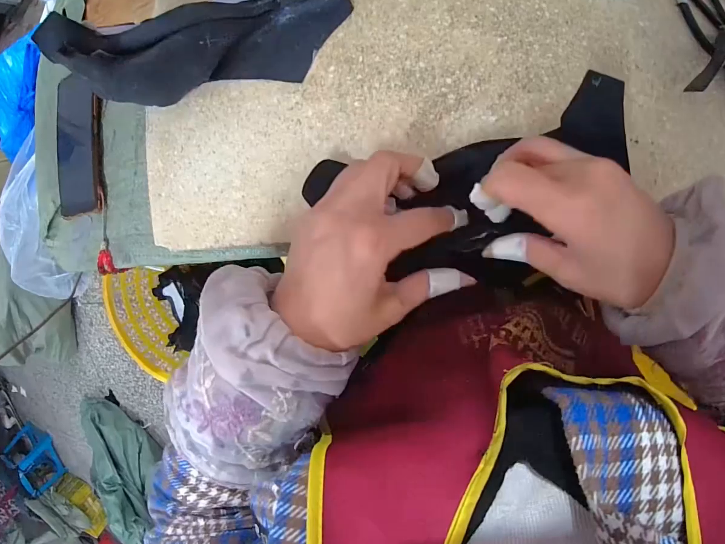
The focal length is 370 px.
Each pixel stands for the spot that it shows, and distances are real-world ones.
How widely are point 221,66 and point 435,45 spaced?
6.41 inches

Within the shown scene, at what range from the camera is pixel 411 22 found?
8.64 inches

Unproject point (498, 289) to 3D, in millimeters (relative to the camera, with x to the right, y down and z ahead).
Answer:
(119, 15, 310)

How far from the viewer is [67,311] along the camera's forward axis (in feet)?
3.718

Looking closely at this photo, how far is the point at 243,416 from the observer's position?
0.627 feet

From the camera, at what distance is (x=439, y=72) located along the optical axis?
0.228 metres

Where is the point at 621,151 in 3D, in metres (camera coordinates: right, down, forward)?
(0.145, -0.071, 0.166)

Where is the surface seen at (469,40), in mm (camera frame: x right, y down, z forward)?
(71, -164, 217)

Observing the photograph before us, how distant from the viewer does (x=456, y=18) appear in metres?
0.214

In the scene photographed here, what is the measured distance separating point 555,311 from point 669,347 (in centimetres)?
10.5

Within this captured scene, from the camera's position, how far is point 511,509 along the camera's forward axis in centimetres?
13.4

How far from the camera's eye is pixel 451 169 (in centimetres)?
24.4

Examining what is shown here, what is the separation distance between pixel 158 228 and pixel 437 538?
30.9cm

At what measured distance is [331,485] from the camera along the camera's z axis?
154 mm

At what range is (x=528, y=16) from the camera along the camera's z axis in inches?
7.98
